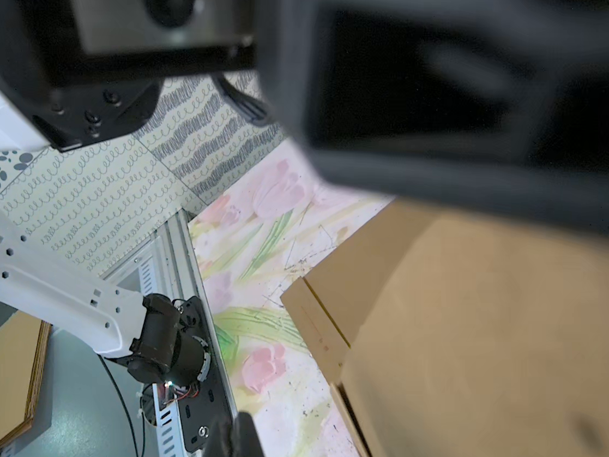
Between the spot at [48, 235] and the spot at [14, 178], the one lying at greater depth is the spot at [48, 235].
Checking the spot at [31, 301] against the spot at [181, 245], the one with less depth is the spot at [31, 301].
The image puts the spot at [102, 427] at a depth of 0.515 m.
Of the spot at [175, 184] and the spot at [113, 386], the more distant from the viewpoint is the spot at [175, 184].
